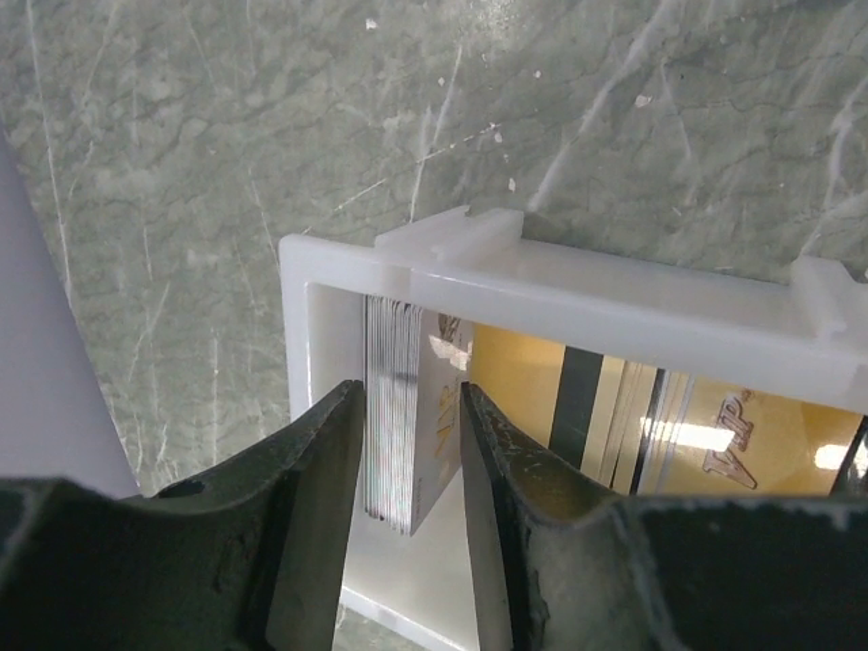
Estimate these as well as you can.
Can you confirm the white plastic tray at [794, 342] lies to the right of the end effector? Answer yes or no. Yes.
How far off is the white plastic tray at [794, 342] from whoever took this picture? 89mm.
